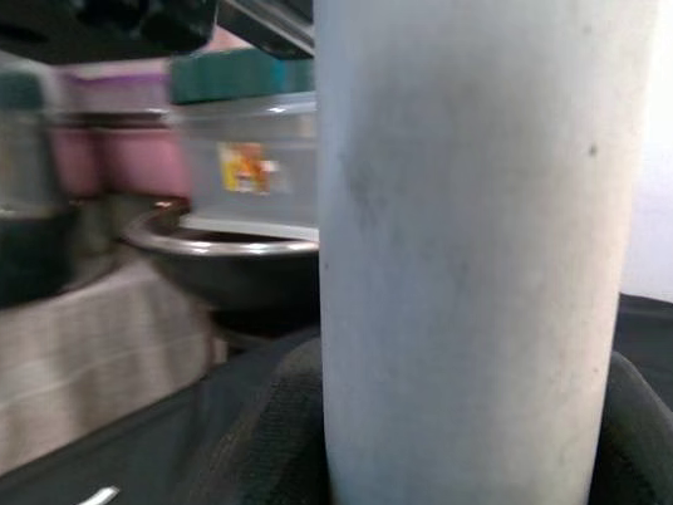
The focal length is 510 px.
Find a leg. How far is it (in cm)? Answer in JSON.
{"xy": [472, 290], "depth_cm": 5.1}
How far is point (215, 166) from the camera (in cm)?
62.1
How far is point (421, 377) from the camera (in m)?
0.053
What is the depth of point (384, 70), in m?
0.050
